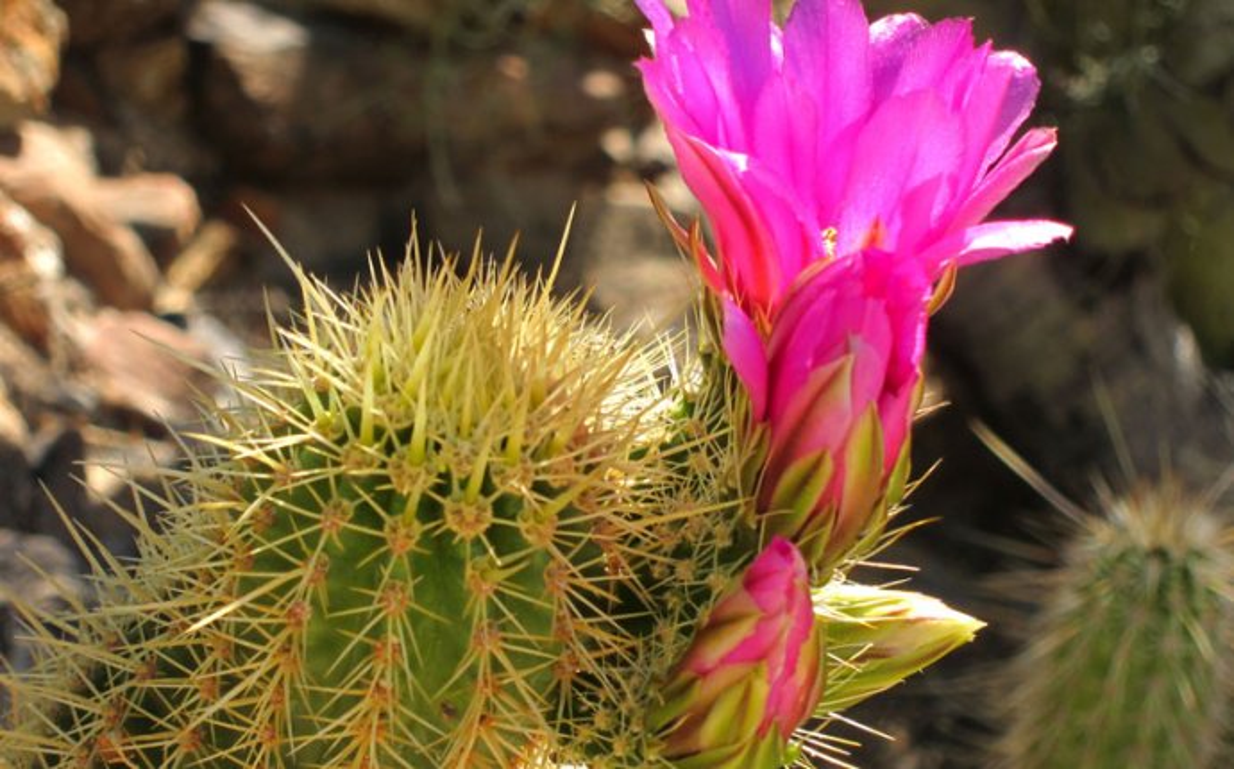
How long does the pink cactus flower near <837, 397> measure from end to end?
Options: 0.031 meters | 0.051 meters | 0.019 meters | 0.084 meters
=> 0.051 meters
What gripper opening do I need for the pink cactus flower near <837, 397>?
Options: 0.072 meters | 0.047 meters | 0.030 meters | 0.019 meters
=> 0.030 meters
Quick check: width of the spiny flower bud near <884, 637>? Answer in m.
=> 0.017 meters
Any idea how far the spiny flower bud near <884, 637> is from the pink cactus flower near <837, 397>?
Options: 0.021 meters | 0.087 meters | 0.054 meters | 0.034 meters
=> 0.054 meters
